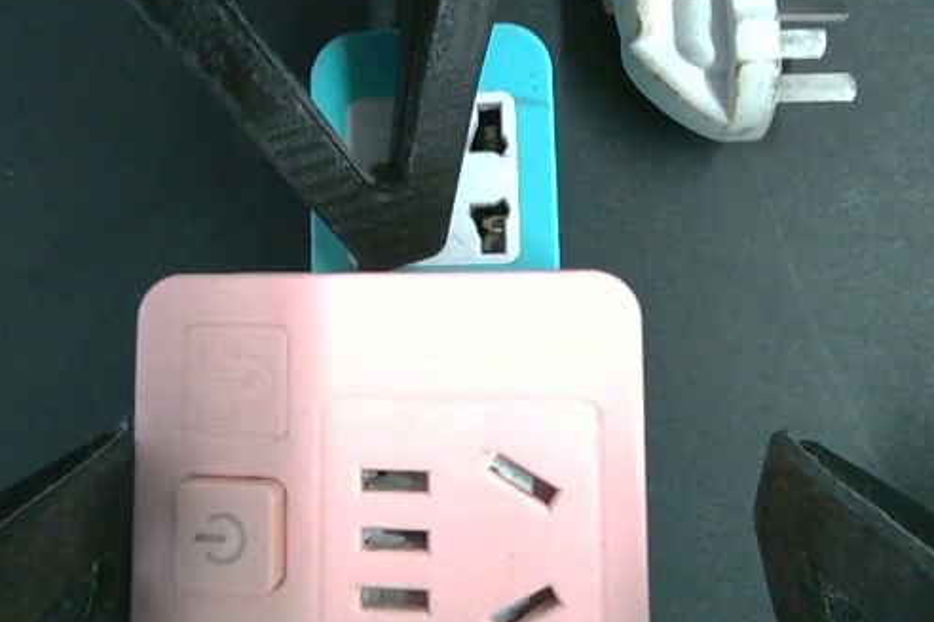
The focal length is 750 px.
Relative to the jaws, the side-to-side position of the adapter at 380,488 is 0.009 m left.
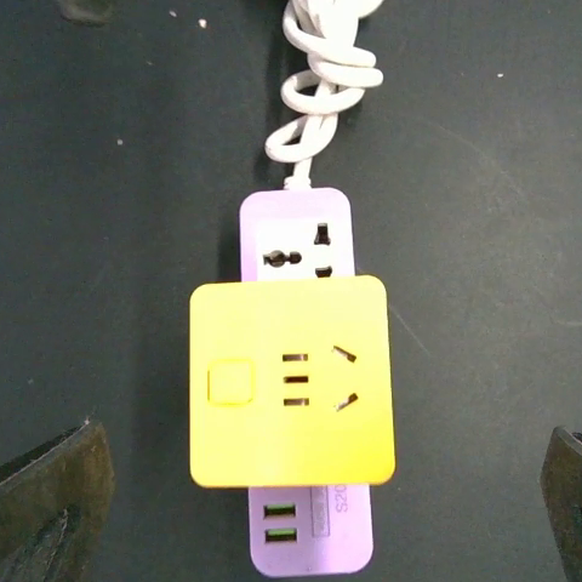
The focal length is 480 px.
Relative to the jaws, the side-to-side position of the adapter at 306,530 is 0.009 m left.
